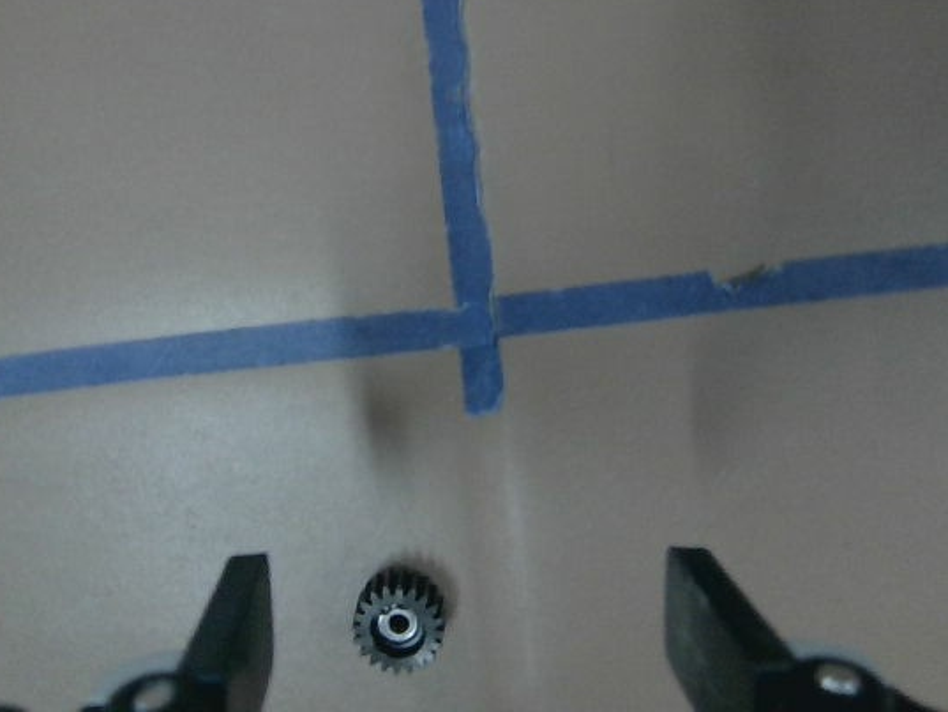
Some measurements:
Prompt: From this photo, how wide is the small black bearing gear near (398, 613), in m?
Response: 0.02 m

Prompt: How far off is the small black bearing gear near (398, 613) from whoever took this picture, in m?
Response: 0.20 m

